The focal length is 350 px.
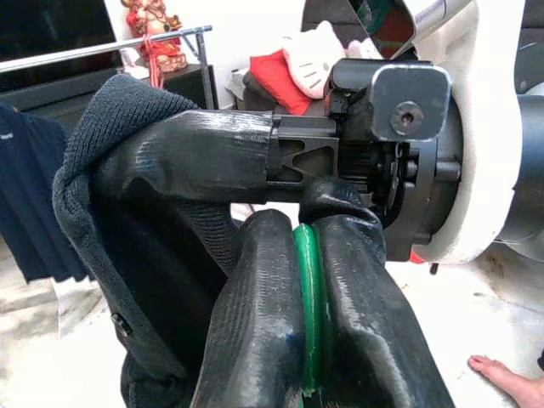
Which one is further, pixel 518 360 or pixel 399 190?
pixel 518 360

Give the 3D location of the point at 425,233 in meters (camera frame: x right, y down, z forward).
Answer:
(0.049, 0.010, 0.113)

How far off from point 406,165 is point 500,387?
1.083 metres

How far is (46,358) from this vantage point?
3.126ft

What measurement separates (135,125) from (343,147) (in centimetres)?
6.6

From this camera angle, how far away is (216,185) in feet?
0.342

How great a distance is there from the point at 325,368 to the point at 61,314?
46.34 inches

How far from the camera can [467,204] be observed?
9.9 centimetres

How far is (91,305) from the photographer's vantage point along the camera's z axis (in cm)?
101.6

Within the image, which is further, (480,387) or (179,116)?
(480,387)

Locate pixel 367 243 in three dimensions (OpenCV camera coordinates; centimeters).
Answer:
(2.1, 0.9, 7.7)

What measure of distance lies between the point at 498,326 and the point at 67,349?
121.4cm

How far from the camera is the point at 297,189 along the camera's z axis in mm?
111

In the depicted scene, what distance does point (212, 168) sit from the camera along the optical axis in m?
0.103

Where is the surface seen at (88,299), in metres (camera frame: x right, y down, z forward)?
(-0.561, 0.288, 1.026)

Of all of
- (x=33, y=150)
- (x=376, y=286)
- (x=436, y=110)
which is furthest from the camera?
(x=33, y=150)

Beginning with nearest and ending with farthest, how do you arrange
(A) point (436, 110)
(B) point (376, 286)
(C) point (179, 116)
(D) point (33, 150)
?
(B) point (376, 286)
(A) point (436, 110)
(C) point (179, 116)
(D) point (33, 150)

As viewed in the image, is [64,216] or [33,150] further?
[33,150]

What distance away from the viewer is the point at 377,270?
66 mm

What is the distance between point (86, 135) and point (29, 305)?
46.67 inches

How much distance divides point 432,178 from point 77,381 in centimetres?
112.4

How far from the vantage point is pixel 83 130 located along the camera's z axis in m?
0.105

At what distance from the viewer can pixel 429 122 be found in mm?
86
